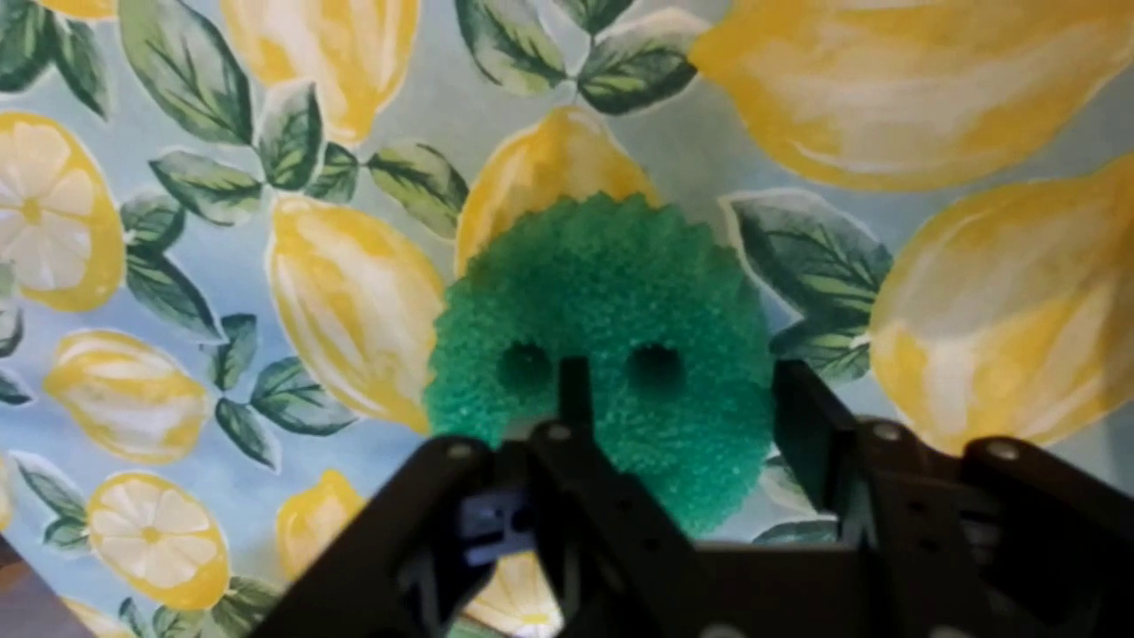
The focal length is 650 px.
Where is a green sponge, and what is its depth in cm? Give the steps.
Position in the image: (608, 284)
Opposite edges: (457, 281), (772, 407)
Span in the image = sqrt((772 - 457)^2 + (407 - 281)^2) = 339 px
Real span ≈ 8.5 cm
Distance = focal length * real span / span in the image = 650 * 8.5 / 339 = 16.3 cm
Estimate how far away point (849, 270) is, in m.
0.179
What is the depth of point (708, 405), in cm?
15.9
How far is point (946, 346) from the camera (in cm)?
17.8
